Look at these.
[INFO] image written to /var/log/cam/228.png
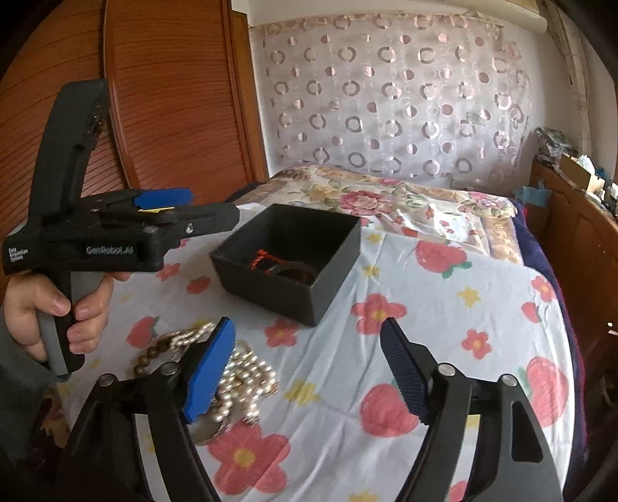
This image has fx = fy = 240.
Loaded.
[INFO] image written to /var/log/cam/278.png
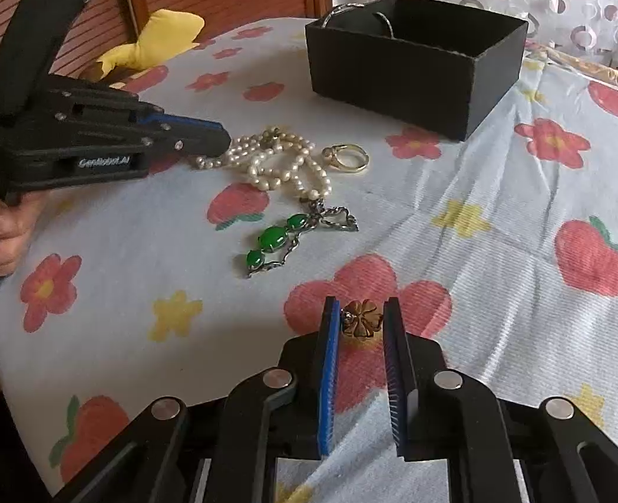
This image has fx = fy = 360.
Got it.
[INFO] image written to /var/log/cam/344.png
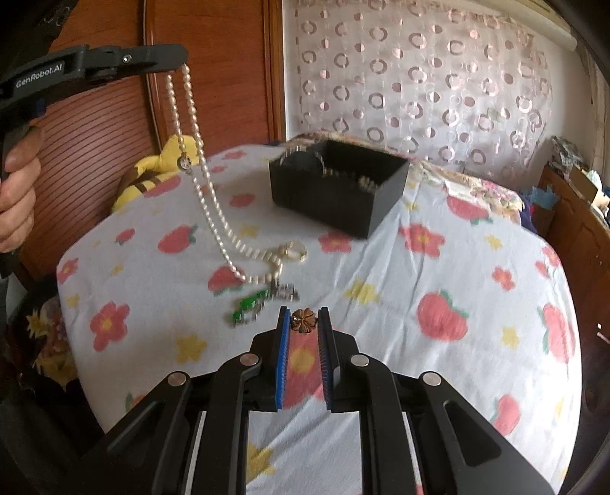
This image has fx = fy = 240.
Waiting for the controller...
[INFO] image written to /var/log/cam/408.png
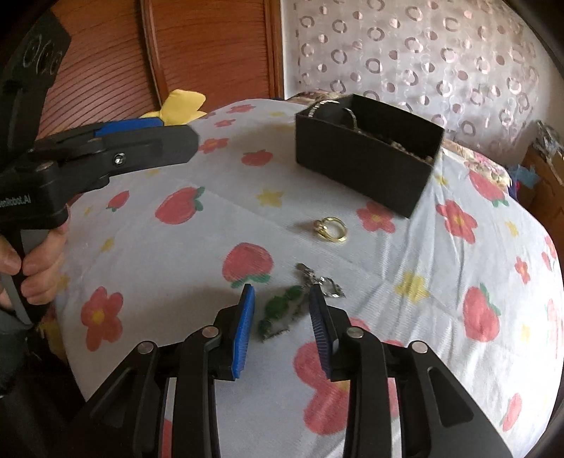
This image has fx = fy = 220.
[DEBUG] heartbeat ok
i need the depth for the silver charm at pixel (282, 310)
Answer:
0.124 m
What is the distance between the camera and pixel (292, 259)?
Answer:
0.146 m
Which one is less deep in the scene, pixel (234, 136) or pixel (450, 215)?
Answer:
pixel (450, 215)
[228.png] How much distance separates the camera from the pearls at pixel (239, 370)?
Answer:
0.181 m
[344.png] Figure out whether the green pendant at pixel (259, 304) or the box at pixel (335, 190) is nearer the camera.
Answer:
the green pendant
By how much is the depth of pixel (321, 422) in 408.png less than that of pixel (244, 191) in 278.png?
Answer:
0.117 m
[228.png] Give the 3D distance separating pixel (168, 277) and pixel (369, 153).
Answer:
1.927 m
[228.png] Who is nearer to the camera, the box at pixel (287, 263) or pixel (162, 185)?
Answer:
the box at pixel (287, 263)
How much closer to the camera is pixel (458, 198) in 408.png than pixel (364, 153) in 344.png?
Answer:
0.110 m
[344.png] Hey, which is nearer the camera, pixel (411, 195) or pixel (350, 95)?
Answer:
pixel (411, 195)
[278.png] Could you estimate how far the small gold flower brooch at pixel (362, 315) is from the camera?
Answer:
0.128 m
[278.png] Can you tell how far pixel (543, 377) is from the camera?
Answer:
0.108 m
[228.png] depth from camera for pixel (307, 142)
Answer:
1.991 m
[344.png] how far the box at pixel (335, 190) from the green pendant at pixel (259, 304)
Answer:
0.125 m
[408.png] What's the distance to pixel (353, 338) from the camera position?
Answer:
0.071 m
